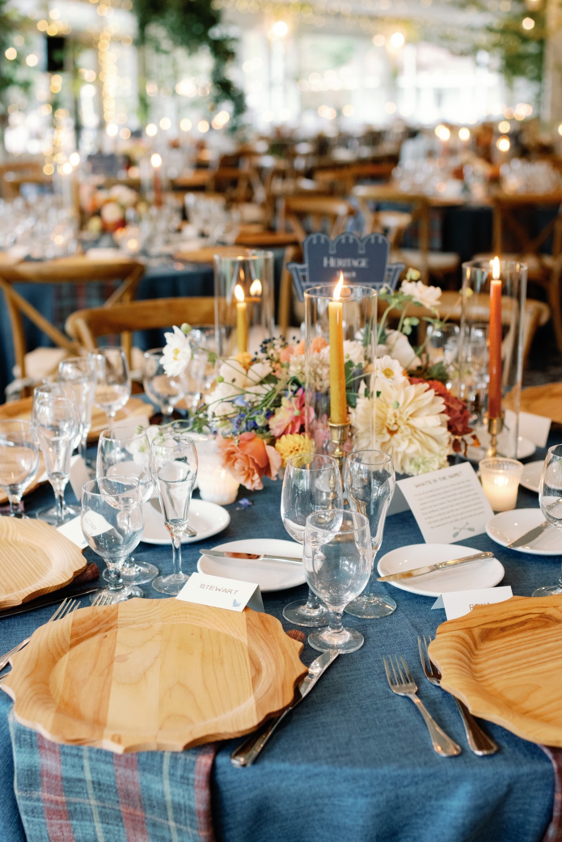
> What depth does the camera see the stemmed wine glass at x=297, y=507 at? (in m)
Roughly 1.56 metres.
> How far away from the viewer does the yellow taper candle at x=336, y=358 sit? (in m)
1.65 metres or so.
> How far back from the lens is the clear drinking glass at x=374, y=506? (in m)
1.56 metres or so.
